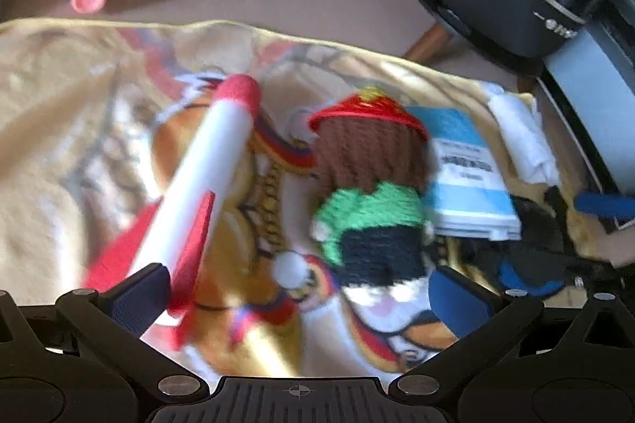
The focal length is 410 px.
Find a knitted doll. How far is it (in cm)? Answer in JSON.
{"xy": [371, 147], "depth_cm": 22.3}
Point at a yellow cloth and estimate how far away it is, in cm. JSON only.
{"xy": [14, 145], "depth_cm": 19.6}
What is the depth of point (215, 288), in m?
0.201
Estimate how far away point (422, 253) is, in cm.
22.3
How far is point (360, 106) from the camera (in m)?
0.228
